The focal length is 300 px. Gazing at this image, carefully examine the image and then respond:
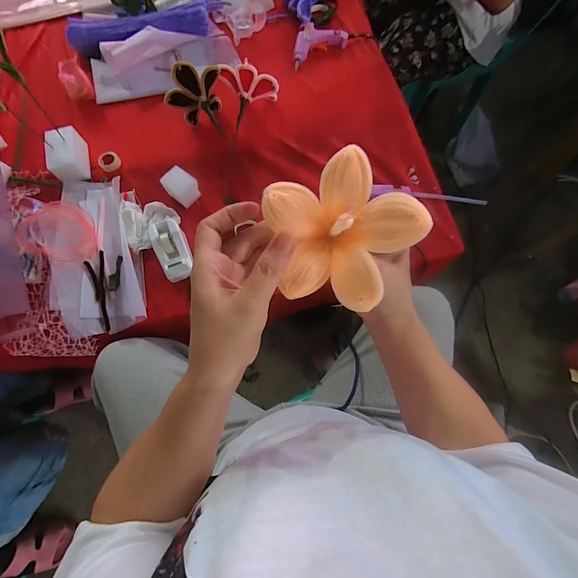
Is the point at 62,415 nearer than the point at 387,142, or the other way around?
the point at 387,142

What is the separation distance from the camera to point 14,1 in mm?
720

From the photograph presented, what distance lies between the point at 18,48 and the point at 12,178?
13.64 inches

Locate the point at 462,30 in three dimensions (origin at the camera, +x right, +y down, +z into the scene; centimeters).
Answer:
(42.0, -62.5, 73.4)

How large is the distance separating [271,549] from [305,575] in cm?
2.3

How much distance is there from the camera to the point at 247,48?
0.683 metres

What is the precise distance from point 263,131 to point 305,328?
1.908 feet

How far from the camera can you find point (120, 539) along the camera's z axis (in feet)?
0.760

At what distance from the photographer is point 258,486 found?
0.731 ft

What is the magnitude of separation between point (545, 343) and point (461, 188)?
65.8cm

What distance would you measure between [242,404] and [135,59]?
0.726 m

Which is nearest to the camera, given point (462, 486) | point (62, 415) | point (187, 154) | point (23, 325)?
point (462, 486)

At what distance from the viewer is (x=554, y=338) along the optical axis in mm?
1025

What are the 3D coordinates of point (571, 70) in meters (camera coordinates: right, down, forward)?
(1.114, -0.861, 1.197)

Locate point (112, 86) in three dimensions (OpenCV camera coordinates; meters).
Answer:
(-0.364, -0.418, 0.627)

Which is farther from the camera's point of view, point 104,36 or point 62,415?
point 62,415

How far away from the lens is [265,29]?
70.0 cm

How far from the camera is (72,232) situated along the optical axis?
53.0 cm

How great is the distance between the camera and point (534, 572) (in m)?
0.155

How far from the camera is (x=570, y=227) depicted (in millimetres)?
1092

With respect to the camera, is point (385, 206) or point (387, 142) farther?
point (387, 142)

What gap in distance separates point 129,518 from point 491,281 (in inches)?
47.69

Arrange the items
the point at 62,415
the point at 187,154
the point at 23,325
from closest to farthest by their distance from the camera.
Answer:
the point at 23,325, the point at 187,154, the point at 62,415
